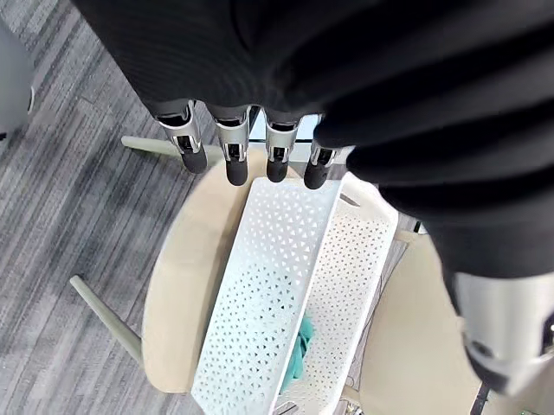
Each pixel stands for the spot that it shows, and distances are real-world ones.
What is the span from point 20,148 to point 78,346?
0.536 m

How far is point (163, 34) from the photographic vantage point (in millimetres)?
56

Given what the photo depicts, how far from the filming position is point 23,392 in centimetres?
66.1

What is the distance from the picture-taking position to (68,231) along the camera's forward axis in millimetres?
673

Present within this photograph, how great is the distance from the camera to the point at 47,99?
0.607 metres

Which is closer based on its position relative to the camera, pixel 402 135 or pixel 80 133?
pixel 402 135

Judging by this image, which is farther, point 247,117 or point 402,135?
point 247,117

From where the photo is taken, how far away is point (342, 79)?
0.178 ft

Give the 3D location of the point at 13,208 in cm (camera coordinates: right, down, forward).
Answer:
(-62.9, -1.7, 60.2)

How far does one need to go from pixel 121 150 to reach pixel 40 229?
0.272 m

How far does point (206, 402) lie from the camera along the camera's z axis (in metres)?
0.370

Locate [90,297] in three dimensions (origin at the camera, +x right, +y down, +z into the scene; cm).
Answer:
(-48.5, 20.5, 65.7)

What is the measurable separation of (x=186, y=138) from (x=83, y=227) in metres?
0.743

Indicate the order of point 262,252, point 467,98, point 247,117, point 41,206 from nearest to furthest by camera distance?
1. point 467,98
2. point 247,117
3. point 262,252
4. point 41,206

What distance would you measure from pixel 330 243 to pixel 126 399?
85.4 centimetres

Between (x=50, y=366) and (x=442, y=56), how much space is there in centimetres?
101.3

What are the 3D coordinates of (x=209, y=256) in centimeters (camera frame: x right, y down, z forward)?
(-10.7, 5.8, 37.2)

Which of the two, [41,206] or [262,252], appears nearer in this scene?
[262,252]

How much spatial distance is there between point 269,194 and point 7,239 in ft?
2.213

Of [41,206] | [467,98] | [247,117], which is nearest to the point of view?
[467,98]

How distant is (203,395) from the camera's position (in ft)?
1.234

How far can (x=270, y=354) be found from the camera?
1.040ft

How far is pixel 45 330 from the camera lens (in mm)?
674
